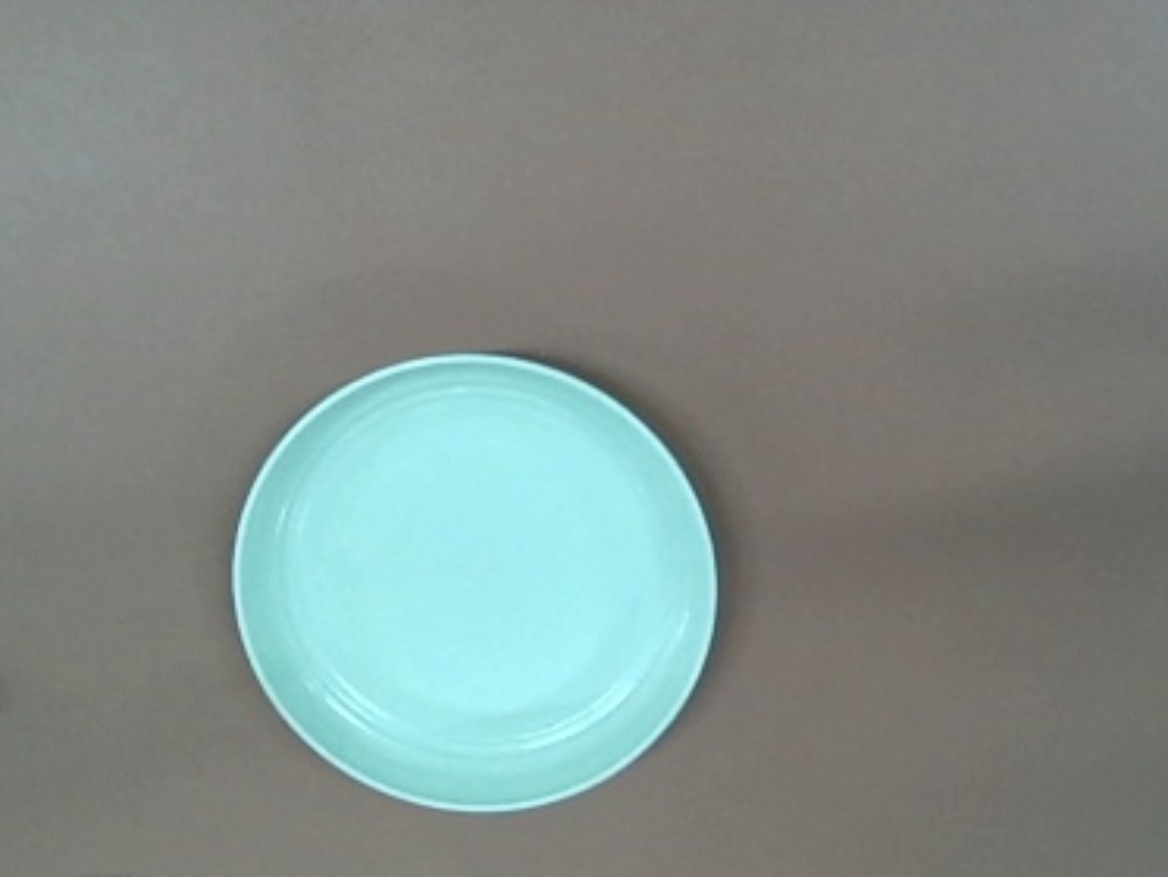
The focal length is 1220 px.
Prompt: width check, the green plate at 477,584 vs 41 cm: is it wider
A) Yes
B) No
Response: B)

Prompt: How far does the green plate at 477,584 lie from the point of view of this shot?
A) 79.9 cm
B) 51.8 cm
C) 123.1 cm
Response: B)

